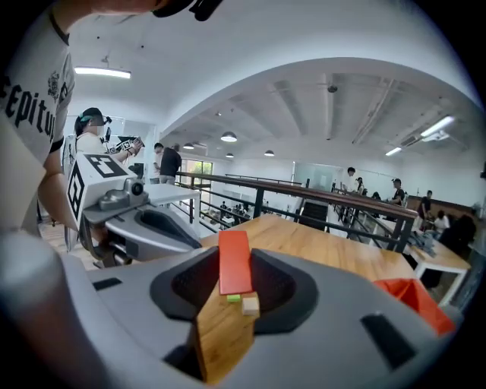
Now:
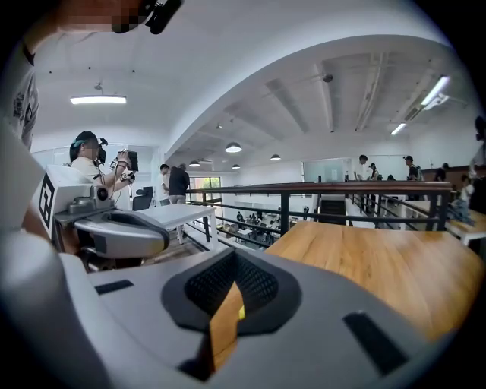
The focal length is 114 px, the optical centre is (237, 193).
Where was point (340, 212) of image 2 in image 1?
[321, 217]
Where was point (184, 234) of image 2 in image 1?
hidden
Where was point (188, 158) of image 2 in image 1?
[183, 139]
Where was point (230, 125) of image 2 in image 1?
[230, 114]
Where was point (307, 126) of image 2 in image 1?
[306, 129]
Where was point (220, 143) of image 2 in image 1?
[218, 130]
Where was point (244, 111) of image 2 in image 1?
[246, 103]
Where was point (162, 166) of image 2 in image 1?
[156, 145]
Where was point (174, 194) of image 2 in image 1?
[164, 174]
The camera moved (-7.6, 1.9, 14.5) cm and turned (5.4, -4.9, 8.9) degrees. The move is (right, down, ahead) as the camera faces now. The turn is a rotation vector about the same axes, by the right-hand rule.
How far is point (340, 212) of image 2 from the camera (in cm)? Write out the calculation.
In image 1: (321, 217)
Lens distortion: too large to triangulate
Depth ≈ 372.7 cm
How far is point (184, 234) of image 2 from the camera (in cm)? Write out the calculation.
In image 1: hidden, so can't triangulate
Depth ≈ 236.2 cm
